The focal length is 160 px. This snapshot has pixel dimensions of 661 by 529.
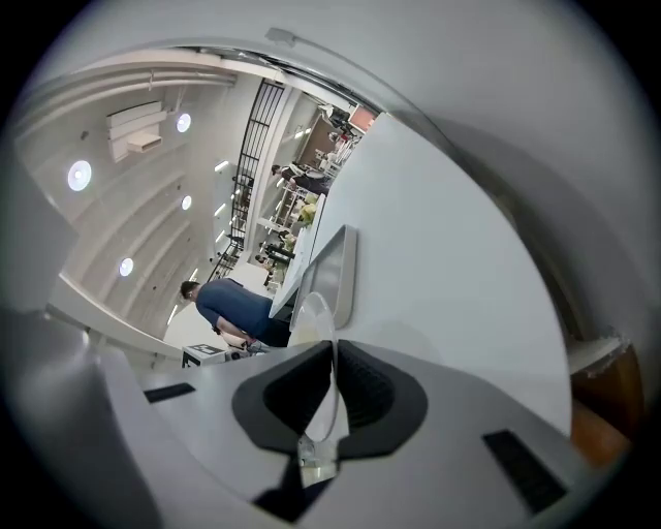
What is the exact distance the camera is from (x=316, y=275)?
0.496 meters

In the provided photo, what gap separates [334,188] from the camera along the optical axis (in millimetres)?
929

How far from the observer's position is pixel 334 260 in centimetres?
40.5

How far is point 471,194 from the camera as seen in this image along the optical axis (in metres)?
0.127

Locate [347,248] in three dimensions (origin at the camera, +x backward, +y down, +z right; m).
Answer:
(-0.307, -0.030, 0.027)

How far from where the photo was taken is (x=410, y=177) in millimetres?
237

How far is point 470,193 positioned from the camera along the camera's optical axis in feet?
0.423

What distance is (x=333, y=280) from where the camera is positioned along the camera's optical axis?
370 mm

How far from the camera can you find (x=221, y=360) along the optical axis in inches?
8.01

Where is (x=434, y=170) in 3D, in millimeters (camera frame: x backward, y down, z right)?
(-187, -137, 148)

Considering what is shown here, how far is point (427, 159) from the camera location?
0.206 m
